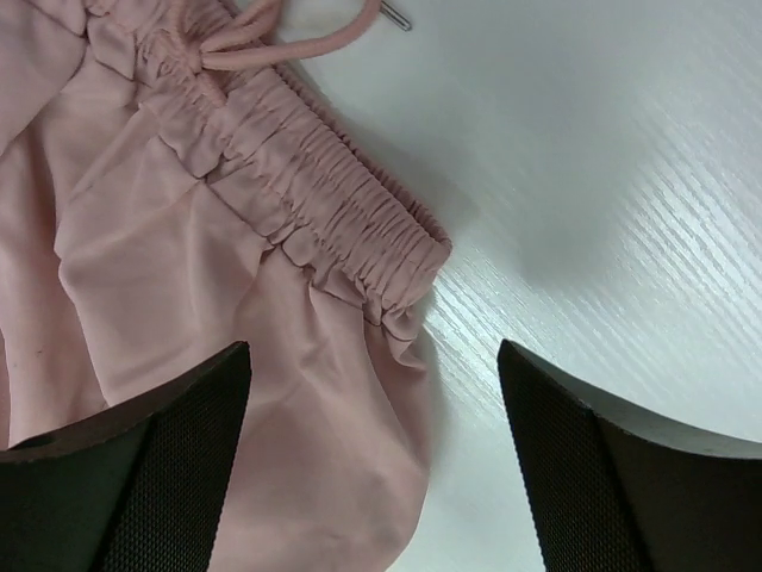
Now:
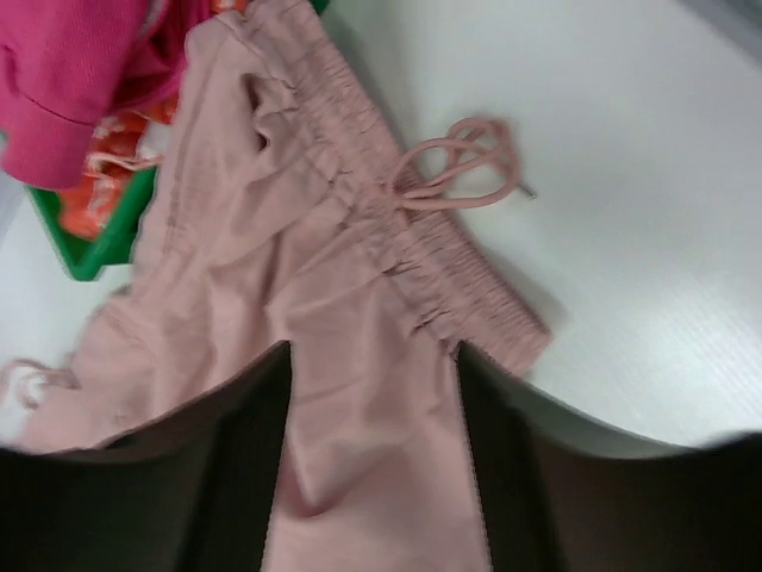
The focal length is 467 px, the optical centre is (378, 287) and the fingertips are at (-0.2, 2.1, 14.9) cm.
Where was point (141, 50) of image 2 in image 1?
out of view
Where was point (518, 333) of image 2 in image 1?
[405, 247]
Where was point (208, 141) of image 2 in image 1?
out of view
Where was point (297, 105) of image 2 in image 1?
out of view
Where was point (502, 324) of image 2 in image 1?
[382, 236]
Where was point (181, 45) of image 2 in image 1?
out of view
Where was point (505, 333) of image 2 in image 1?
[387, 248]
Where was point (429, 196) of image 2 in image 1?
[242, 43]
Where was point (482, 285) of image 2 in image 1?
[348, 180]
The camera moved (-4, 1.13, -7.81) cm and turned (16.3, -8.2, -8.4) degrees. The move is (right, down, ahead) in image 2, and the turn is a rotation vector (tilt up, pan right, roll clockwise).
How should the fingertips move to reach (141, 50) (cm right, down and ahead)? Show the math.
Match in image 1: out of view, so can't triangulate
Depth by eye ≈ 22.8 cm
Right of the camera ≈ -11.8 cm
Down from the camera ≈ -11.7 cm
From the fingertips = (right, down, depth) − fingertips = (-11.8, -11.7, 22.8) − (-0.2, 2.1, 14.9) = (-11.6, -13.8, 7.9) cm
If I closed now, would that point be between the fingertips? no
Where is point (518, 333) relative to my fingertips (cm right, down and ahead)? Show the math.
Match in image 1: (405, 247)
Lens distortion: small
With the camera's turn undone = (405, 247) rotated by (-16.3, 8.2, 8.4) degrees = (470, 391)
Shift in y = 391 − 333 = 58 px
Pixels from centre = 391 − 287 = 104 px
Depth = (focal length × move down − pixels from centre × move ahead) ÷ shift = (467 × 1.13 − 104 × (-7.81)) ÷ 58 = (527.71 − (-812.24)) ÷ 58 = 1339.95 ÷ 58 = 23.1 cm
Right of the camera = (x − centre x) × depth ÷ focal length = (518 − 378) × 23.1 ÷ 467 = 6.9 cm
Down from the camera = (y − centre y) × depth ÷ focal length = (333 − 287) × 23.1 ÷ 467 = 2.3 cm
From the fingertips = (right, down, depth) − fingertips = (6.9, 2.3, 23.1) − (-0.2, 2.1, 14.9) = (7.1, 0.2, 8.2) cm
If I closed now, would that point be between the fingertips? no
